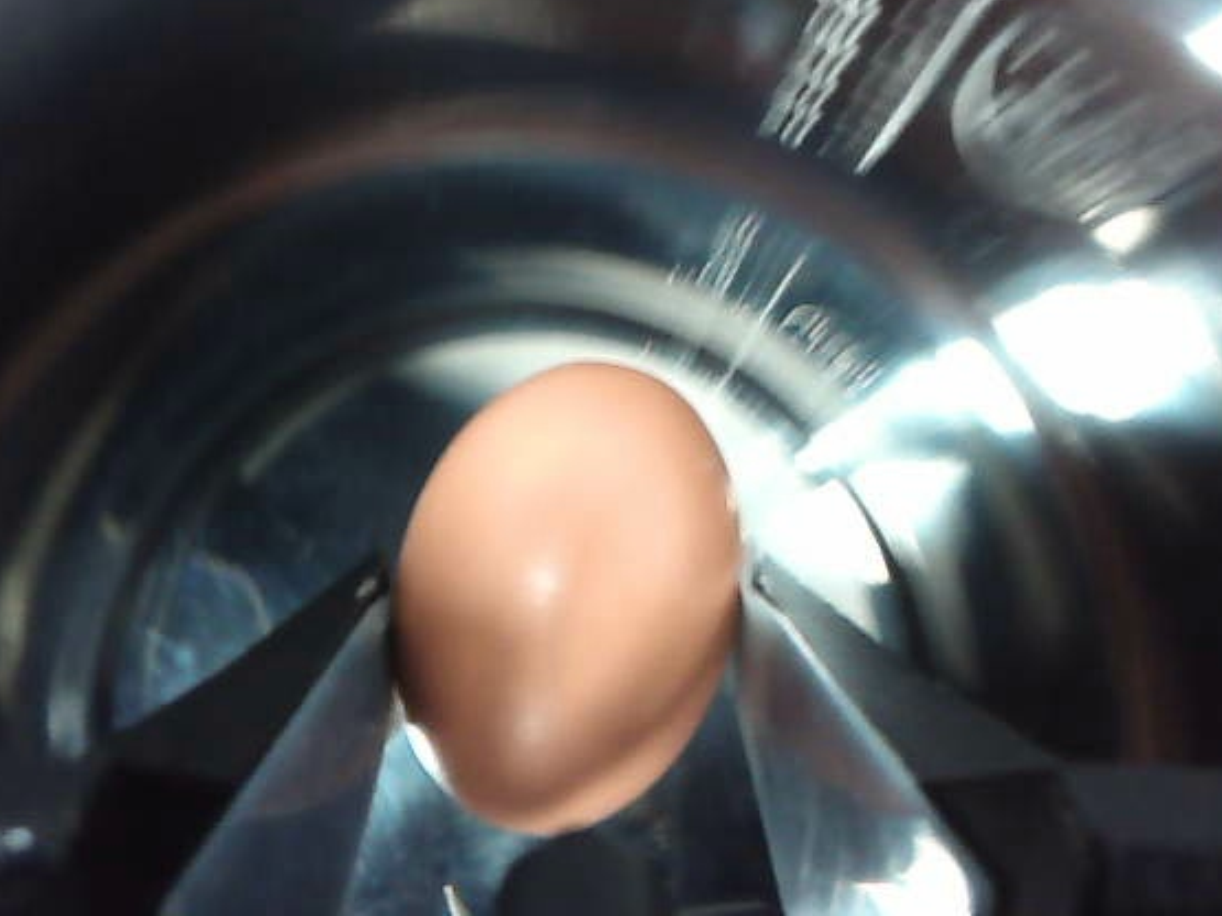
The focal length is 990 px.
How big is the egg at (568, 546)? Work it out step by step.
Actual size ≈ 5.3 cm
Edge pixels: (568, 366), (568, 829)
Size in pixels = 829 - 366 = 463 px
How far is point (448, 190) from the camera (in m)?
0.18
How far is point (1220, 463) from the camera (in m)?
0.12
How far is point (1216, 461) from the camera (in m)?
0.12
